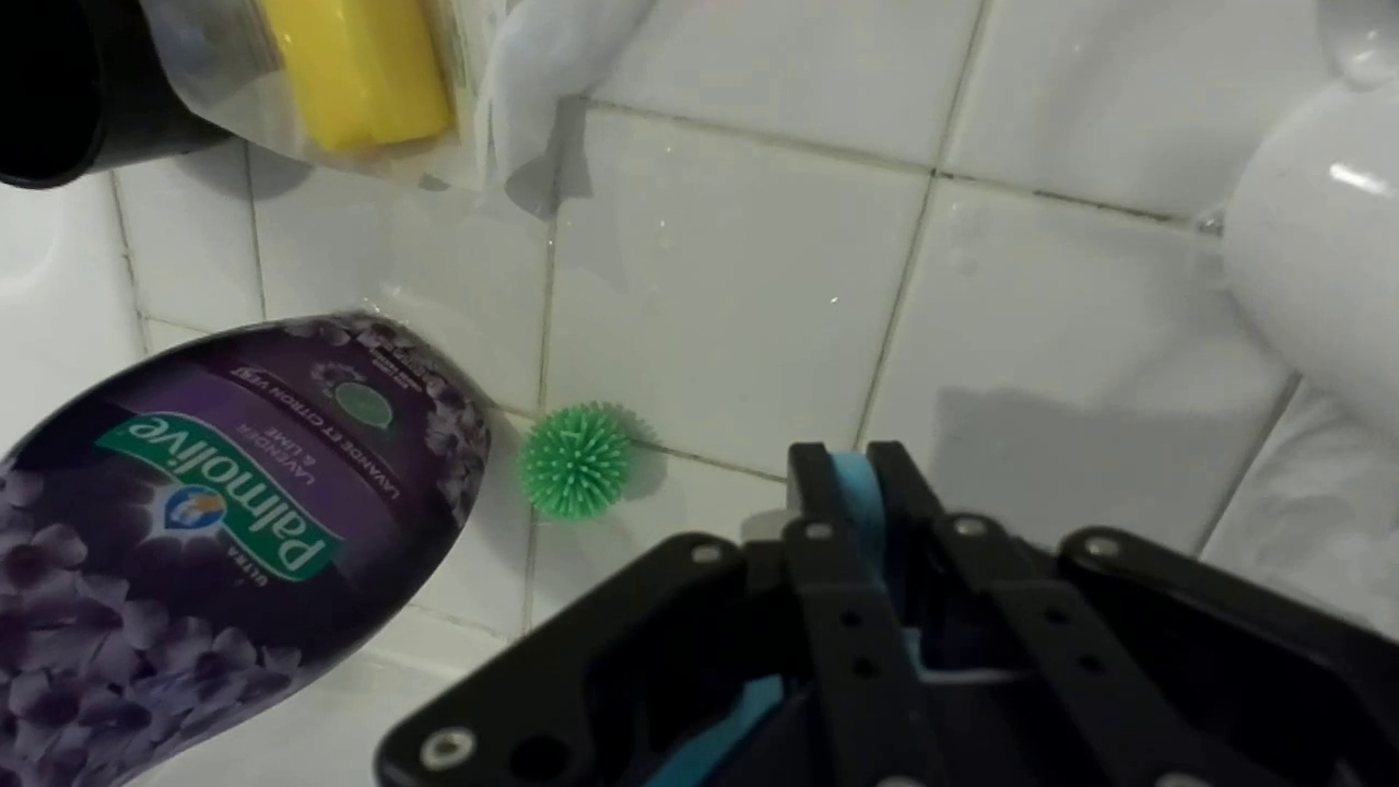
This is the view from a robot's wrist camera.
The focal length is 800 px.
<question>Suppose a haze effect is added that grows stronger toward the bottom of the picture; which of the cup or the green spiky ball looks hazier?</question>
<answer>the green spiky ball</answer>
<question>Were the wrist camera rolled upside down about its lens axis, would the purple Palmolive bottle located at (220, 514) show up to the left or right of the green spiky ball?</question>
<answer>right</answer>
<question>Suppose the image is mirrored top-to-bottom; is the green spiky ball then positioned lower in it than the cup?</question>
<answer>no</answer>
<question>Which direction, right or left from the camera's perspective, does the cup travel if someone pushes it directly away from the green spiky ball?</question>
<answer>left</answer>
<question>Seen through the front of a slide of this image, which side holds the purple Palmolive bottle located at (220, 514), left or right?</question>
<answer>left</answer>
